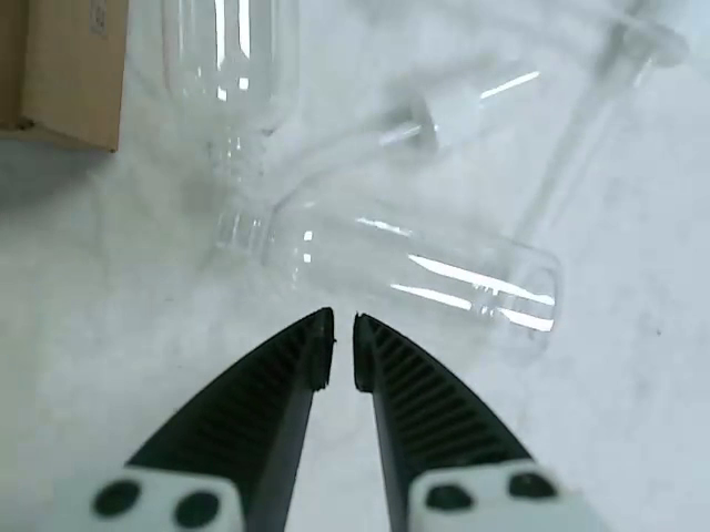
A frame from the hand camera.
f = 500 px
Can you tell how far pixel x=280, y=296 is from the camera?
[A] 27.7 cm
[B] 19.1 cm
B
farther from camera: pixel x=490, y=47 or pixel x=69, y=512?
[A] pixel x=69, y=512
[B] pixel x=490, y=47
B
Depth reading at pixel x=442, y=348?
[A] 19.9 cm
[B] 59.1 cm
[C] 34.3 cm
[D] 11.6 cm
A
What's the straight distance from pixel x=442, y=348 over to pixel x=280, y=296?
[A] 6.7 cm
[B] 13.0 cm
A
Estimate how far from the lens pixel x=266, y=330 is.
[A] 19.2 cm
[B] 105.9 cm
[C] 34.0 cm
[D] 60.0 cm
A
